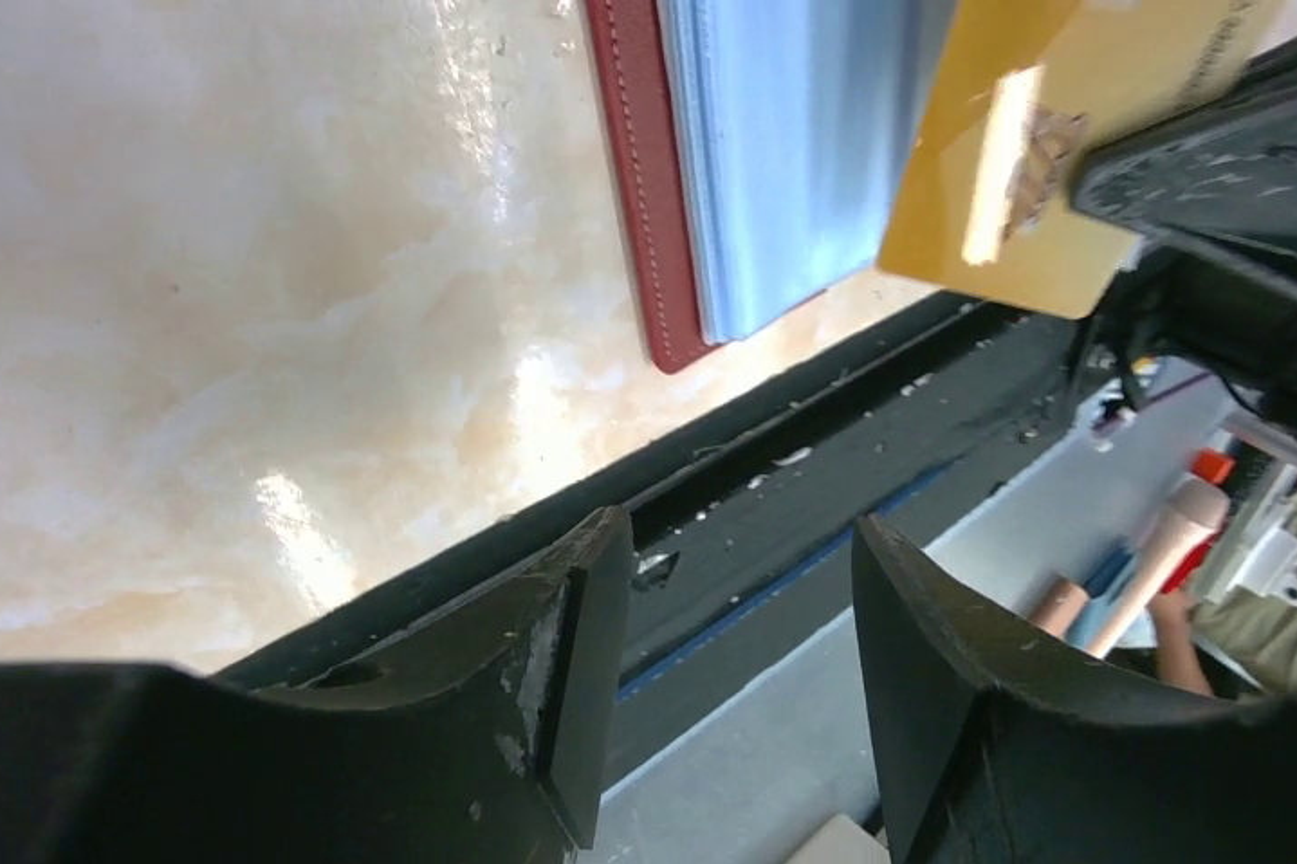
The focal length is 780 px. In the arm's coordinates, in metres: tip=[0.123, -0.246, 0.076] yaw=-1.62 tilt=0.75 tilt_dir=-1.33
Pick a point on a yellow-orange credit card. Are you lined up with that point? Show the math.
Yellow-orange credit card: at (1065, 71)
Where the gripper would land if lowered vertically: (558, 388)
Error right in the image ~ 0.081 m
Error up in the image ~ 0.070 m
Image right, in the arm's axes = (cos(yaw), sin(yaw)) = (cos(-1.62), sin(-1.62)) = (-0.049, -0.999)
Image up, in the arm's axes = (-sin(yaw), cos(yaw)) = (0.999, -0.049)
Move = error right * image right + error up * image up = 0.081 * (-0.049, -0.999) + 0.070 * (0.999, -0.049) = (0.066, -0.084) m
New position = tip + move = (0.123, -0.246) + (0.066, -0.084) = (0.189, -0.330) m
Distance to move = sqrt(0.066**2 + (-0.084)**2) = 0.107 m
Lined up (within 0.02 m)? 0.107 >= 0.02, so no
